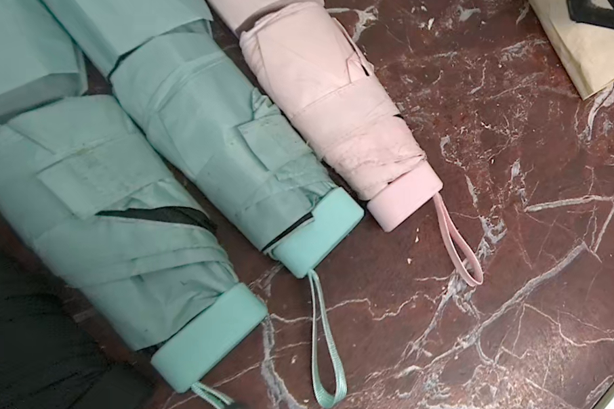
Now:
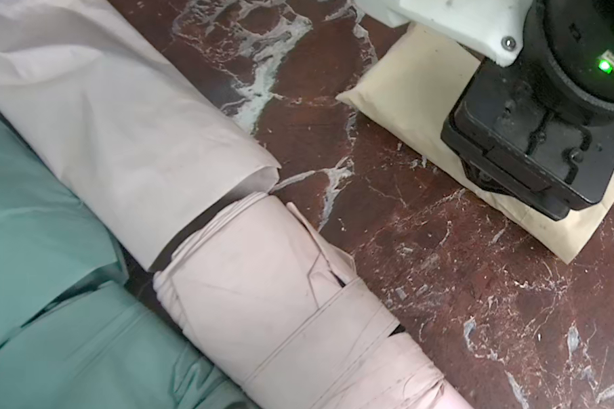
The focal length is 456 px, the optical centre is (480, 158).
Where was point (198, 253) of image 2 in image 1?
[275, 24]
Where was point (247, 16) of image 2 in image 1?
out of view
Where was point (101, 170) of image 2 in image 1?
out of view
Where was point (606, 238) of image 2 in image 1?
[552, 113]
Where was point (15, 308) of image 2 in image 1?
[152, 24]
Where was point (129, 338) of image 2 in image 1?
[222, 66]
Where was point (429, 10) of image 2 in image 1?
moved
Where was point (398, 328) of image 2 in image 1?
[400, 115]
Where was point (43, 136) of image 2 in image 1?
out of view
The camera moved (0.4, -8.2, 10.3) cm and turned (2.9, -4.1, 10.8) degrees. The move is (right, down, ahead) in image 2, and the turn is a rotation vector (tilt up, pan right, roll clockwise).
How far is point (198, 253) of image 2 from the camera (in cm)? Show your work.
In image 1: (275, 24)
Lens distortion: small, but non-square pixels can throw off triangulation
Estimated depth ~ 20.4 cm
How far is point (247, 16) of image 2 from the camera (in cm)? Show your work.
In image 1: out of view, so can't triangulate
Estimated depth ~ 30.9 cm
